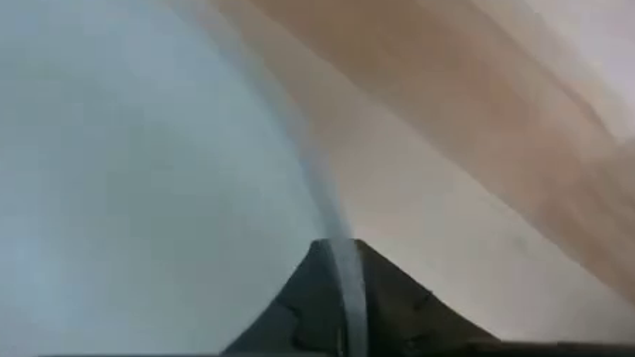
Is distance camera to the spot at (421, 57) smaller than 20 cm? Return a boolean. true
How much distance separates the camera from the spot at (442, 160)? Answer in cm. 14 cm
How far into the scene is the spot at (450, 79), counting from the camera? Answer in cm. 12 cm
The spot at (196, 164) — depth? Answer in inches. 5 in
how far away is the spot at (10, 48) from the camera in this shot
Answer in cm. 12 cm
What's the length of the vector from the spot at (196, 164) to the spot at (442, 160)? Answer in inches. 3 in
